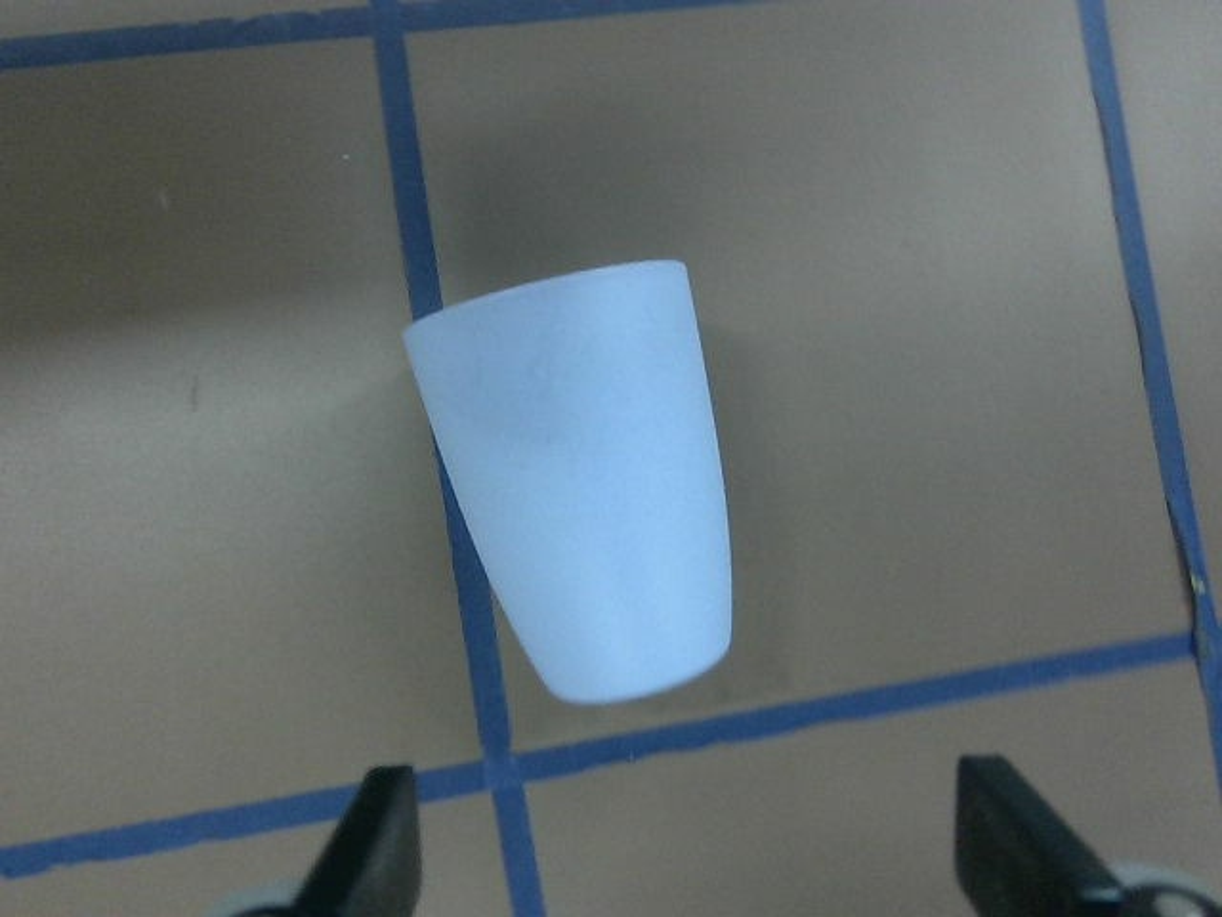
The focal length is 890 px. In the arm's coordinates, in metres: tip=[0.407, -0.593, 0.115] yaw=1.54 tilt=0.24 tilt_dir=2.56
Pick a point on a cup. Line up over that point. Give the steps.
Cup: at (562, 383)
Spot straight below the gripper: (608, 683)
Gap right in the picture ≈ -0.018 m
Gap up in the picture ≈ 0.082 m
Picture right, in the arm's axes = (cos(yaw), sin(yaw)) = (cos(1.54), sin(1.54)) = (0.031, 1.000)
Picture up, in the arm's axes = (-sin(yaw), cos(yaw)) = (-1.000, 0.031)
Move = gap right · picture right + gap up · picture up = -0.018 · (0.031, 1.000) + 0.082 · (-1.000, 0.031) = (-0.083, -0.015) m
Target = tip + move = (0.407, -0.593) + (-0.083, -0.015) = (0.324, -0.608) m
Distance to move = √((-0.083)² + (-0.015)²) = 0.084 m
Lined up before the move (within 0.02 m)? 0.084 ≥ 0.02, so no
